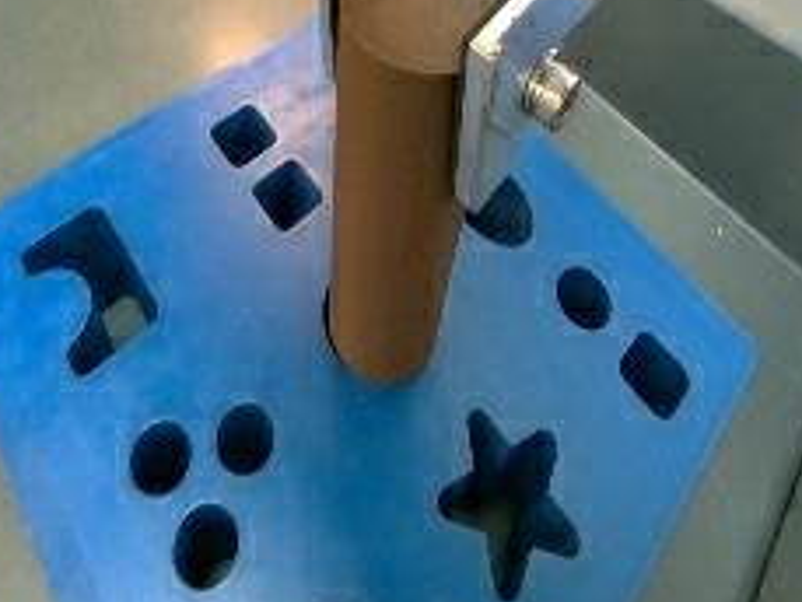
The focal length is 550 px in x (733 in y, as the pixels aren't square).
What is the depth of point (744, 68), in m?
0.30
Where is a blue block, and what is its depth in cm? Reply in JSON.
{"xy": [71, 365], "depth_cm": 18.9}
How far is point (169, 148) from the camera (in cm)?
23.5
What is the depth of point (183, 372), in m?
0.19
